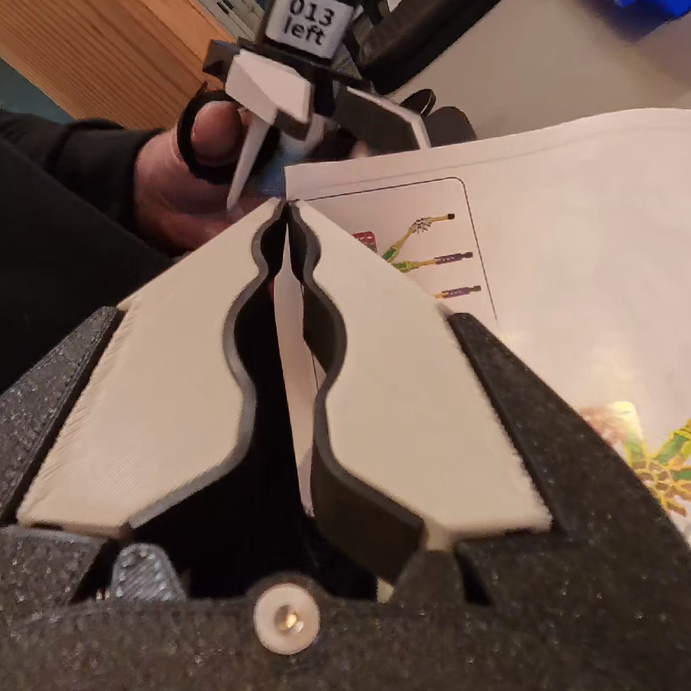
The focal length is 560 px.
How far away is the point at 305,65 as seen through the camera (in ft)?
0.790

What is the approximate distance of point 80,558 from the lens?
61 mm

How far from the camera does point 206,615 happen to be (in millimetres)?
55

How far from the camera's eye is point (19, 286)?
0.768 ft

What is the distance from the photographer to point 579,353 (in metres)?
0.142

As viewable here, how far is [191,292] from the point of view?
9.7 cm

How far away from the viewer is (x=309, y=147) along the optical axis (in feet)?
0.843

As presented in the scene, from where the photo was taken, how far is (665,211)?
0.159 meters
